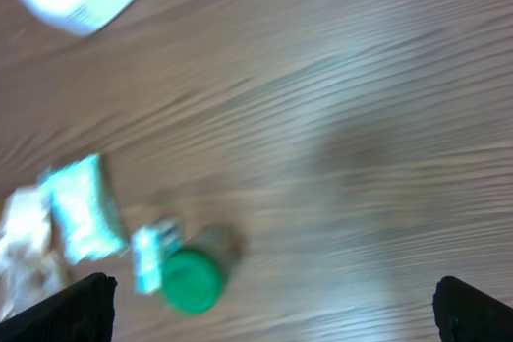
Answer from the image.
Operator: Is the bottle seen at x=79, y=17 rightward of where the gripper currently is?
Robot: no
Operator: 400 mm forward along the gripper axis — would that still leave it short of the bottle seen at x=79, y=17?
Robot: no
